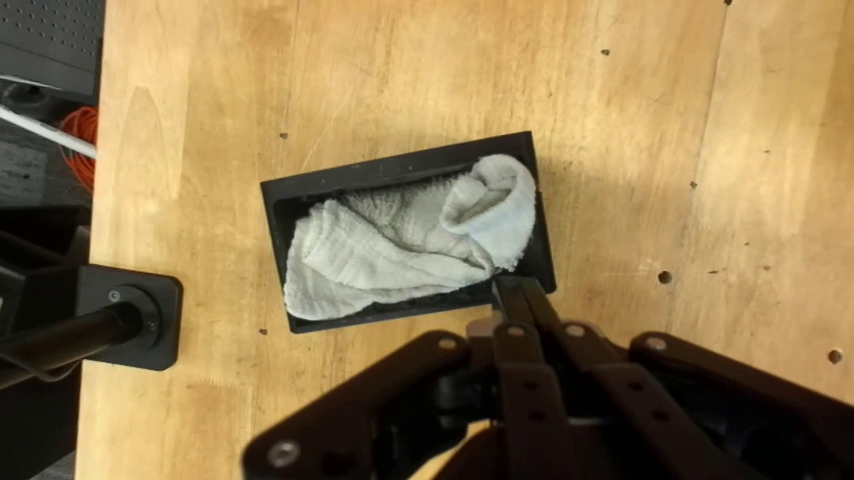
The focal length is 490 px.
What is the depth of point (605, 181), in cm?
35.5
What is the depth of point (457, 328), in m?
0.371
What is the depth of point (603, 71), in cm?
34.9
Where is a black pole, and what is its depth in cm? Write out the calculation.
Pixel: (45, 347)
Edges: (60, 321), (74, 361)
Apparent span = √((74 - 60)² + (361 - 321)²) = 42 px
Real span ≈ 2.8 cm
Distance = focal length · real span / apparent span = 490 · 2.8 / 42 = 32.7 cm
